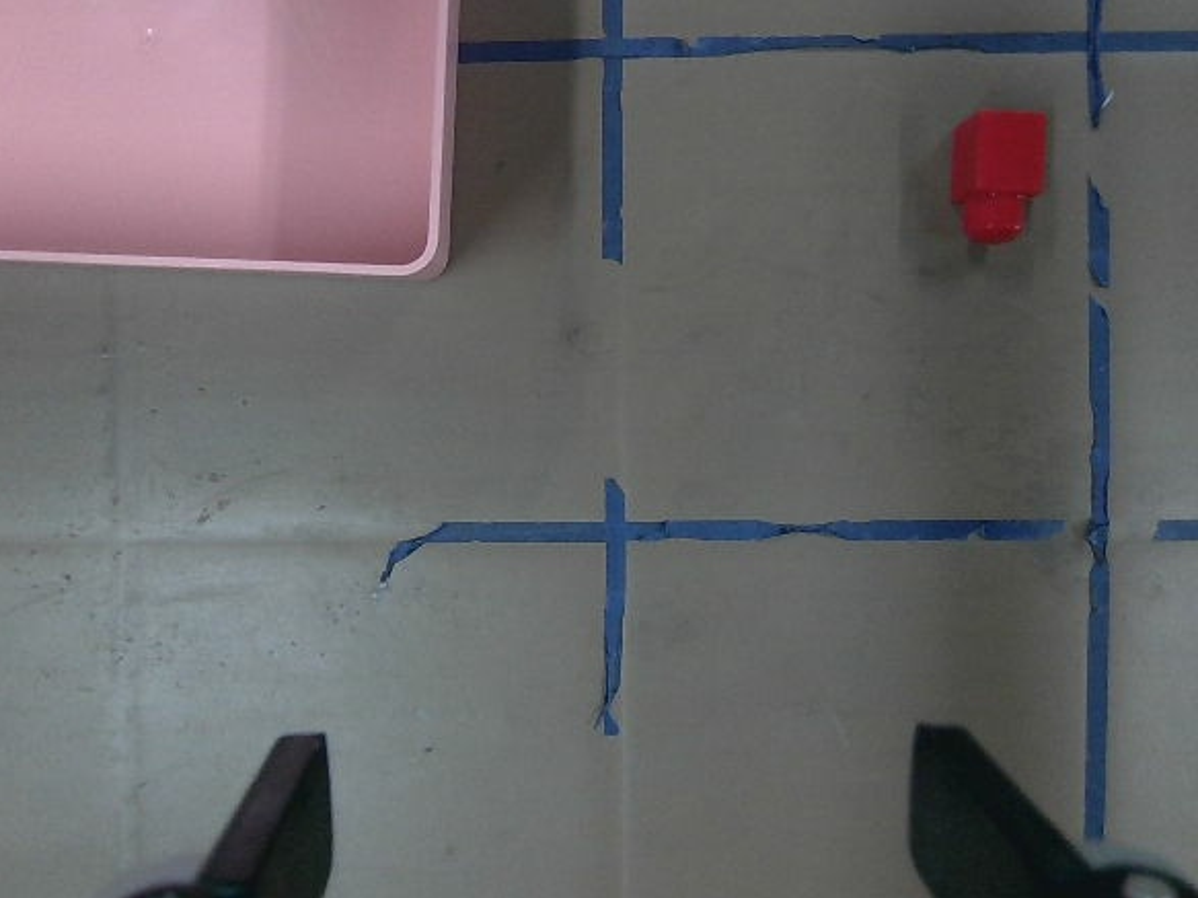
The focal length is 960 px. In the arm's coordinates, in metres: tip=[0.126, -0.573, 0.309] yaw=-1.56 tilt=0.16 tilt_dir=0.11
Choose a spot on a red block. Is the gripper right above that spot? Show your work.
Red block: pixel (999, 151)
Spot straight below the gripper: (583, 551)
Offset right in the picture ≈ 0.195 m
Offset up in the picture ≈ 0.183 m
Picture right, in the arm's axes = (cos(yaw), sin(yaw)) = (cos(-1.56), sin(-1.56)) = (0.011, -1.000)
Picture up, in the arm's axes = (-sin(yaw), cos(yaw)) = (1.000, 0.011)
Move = offset right × picture right + offset up × picture up = 0.195 × (0.011, -1.000) + 0.183 × (1.000, 0.011) = (0.185, -0.193) m
Target = tip + move = (0.126, -0.573) + (0.185, -0.193) = (0.311, -0.766) m
Distance to move = √(0.185² + (-0.193)²) = 0.267 m
Lined up (within 0.02 m)? 0.267 ≥ 0.02, so no
